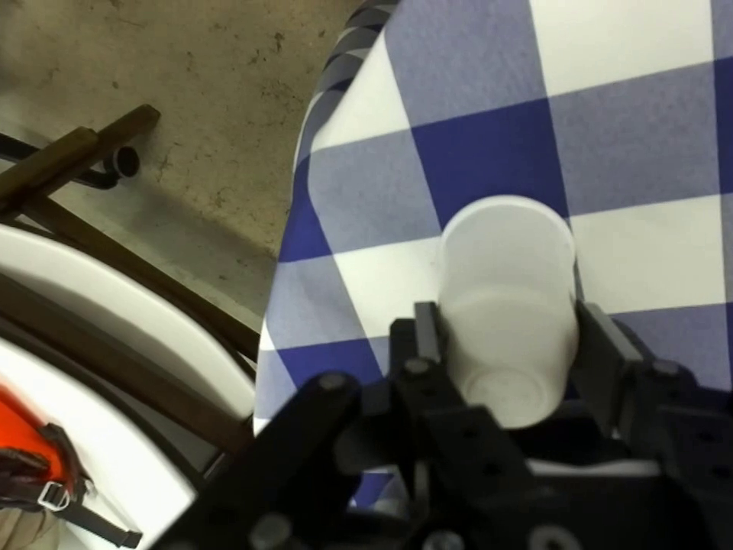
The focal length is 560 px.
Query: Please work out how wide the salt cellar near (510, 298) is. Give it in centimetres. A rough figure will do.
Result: approximately 4 centimetres
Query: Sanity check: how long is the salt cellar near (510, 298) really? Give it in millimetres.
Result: approximately 76 millimetres
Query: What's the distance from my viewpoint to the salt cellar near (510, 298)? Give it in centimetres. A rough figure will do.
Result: approximately 15 centimetres
